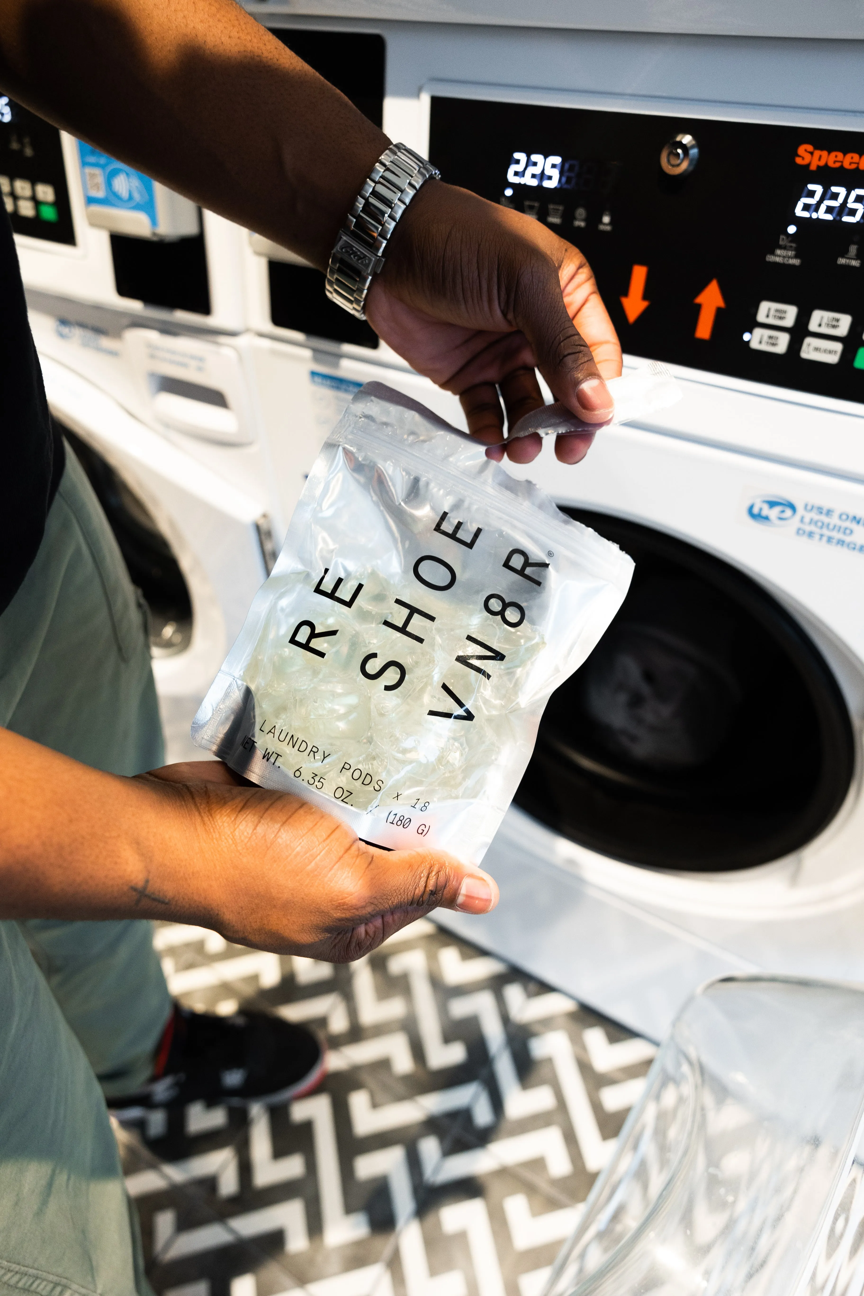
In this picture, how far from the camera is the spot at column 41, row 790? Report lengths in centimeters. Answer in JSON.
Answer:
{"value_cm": 42.9}
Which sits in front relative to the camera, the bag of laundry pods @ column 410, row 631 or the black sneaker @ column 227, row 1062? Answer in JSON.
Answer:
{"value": "bag of laundry pods"}
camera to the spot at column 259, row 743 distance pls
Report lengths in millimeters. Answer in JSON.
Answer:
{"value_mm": 513}
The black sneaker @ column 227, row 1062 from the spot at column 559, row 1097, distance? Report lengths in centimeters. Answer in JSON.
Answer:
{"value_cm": 27.7}
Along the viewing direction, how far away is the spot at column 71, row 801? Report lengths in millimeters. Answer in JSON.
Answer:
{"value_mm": 435}
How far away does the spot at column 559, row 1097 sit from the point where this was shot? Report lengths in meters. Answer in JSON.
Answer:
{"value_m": 0.953}
